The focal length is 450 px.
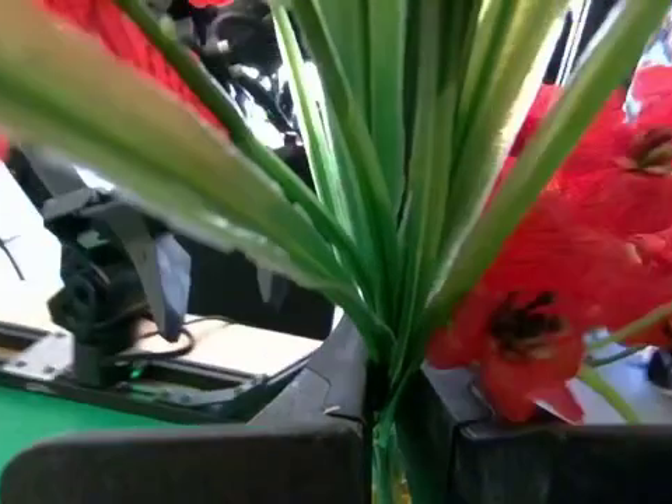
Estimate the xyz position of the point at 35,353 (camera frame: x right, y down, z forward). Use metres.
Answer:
(-0.306, 0.103, 0.458)

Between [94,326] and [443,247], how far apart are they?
1.314 feet

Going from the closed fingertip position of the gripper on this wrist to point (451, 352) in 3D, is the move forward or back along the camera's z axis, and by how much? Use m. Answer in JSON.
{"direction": "back", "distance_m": 0.037}

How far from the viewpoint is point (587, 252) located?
0.067 meters

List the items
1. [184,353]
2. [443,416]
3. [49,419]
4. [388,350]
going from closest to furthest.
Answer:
[443,416] → [388,350] → [49,419] → [184,353]

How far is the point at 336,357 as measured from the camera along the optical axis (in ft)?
0.256

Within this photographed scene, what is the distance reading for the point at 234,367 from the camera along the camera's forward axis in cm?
50.4

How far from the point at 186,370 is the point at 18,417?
0.488 ft

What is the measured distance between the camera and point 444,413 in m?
0.062

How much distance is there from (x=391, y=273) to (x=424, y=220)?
12mm

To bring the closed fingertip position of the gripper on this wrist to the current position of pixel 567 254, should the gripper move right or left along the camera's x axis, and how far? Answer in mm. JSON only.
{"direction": "right", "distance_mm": 24}

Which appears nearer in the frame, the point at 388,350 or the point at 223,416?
the point at 388,350

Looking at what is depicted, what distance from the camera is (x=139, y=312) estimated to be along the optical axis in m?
0.404

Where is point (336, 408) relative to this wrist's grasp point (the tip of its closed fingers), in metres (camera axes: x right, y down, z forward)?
(-0.011, 0.001, -0.048)

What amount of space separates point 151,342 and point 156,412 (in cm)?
7.0

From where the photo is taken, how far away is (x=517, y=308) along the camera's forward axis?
0.226 feet

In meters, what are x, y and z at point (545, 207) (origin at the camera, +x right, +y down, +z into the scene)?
(0.032, -0.007, 0.069)

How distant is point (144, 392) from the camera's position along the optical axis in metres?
0.433

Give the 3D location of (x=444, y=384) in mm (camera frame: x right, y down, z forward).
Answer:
(16, 20, 69)

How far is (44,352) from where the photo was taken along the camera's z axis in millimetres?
462

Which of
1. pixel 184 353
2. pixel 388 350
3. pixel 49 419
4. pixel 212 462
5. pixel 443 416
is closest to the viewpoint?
pixel 212 462

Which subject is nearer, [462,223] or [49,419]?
[462,223]

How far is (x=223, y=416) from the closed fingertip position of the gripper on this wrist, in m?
0.352

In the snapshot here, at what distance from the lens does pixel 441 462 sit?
6.3 cm

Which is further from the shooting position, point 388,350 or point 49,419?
point 49,419

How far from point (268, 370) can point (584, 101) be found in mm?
482
